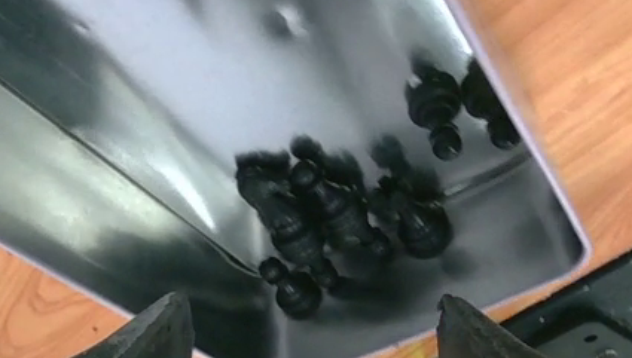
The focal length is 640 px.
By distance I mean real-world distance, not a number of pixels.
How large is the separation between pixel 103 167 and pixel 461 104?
108 mm

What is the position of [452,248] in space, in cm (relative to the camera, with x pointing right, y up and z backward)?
(4.4, -2.3, -20.7)

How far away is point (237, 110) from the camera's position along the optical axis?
0.188m

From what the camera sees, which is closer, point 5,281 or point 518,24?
point 518,24

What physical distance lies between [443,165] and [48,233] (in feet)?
0.393

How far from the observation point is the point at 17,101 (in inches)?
6.99

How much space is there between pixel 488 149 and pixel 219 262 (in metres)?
0.098

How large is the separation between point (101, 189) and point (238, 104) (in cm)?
4.8

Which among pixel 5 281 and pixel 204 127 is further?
pixel 5 281

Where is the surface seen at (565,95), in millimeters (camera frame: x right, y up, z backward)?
(76, 25, -197)

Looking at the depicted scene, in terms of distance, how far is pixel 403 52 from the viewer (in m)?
0.178

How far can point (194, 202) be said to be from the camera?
213mm

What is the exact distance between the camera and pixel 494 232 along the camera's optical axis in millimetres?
201

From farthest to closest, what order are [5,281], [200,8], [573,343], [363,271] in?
[573,343] → [5,281] → [363,271] → [200,8]

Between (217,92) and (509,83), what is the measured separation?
0.085 metres

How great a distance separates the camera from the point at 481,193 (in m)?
0.211

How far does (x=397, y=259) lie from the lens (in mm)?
215

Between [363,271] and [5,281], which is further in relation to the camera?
[5,281]

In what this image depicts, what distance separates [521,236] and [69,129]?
137 millimetres

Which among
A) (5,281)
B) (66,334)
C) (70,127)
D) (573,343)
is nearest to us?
(70,127)

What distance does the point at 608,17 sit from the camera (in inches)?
7.02

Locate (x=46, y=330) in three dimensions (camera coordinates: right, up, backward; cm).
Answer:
(-11.3, -6.4, -26.6)

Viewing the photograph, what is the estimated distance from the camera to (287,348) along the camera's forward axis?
0.218 meters
